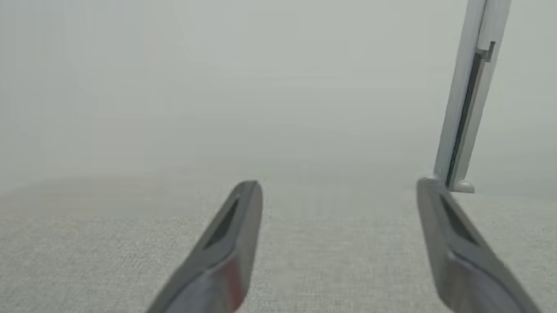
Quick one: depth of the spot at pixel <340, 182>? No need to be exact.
0.78 metres.
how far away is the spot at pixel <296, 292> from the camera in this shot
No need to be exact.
0.28 metres.
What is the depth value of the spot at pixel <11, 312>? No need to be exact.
0.28 metres.
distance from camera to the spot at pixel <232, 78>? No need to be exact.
0.73 metres.
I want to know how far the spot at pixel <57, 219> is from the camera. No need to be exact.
0.40 metres.
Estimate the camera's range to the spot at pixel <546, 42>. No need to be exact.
0.60 metres.
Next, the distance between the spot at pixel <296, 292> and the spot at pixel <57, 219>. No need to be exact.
0.24 metres.
